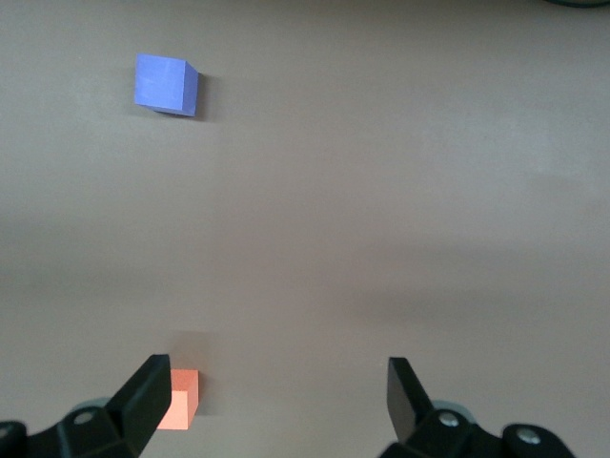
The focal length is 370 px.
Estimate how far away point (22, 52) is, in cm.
49.6
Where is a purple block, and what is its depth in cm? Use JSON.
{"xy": [165, 84], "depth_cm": 45.4}
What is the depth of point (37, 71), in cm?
50.1
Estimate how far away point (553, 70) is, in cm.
52.6
